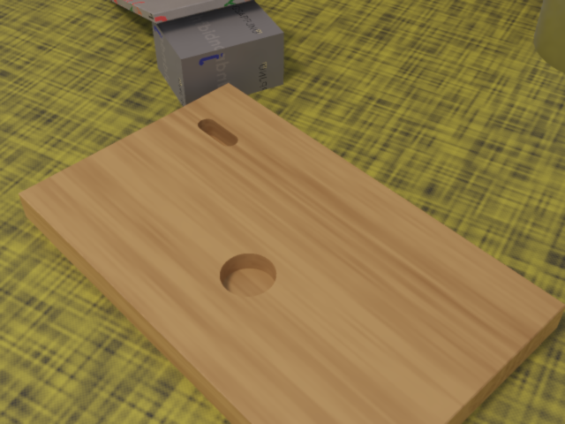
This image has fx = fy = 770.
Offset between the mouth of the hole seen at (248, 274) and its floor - 1.0 centimetres
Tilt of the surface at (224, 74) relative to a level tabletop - 90 degrees
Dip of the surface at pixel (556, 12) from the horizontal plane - 90 degrees
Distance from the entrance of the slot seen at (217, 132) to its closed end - 1.1 centimetres
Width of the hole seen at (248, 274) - 2.4 centimetres
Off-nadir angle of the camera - 45 degrees
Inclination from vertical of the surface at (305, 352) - 90 degrees
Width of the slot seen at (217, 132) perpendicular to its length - 1.0 centimetres
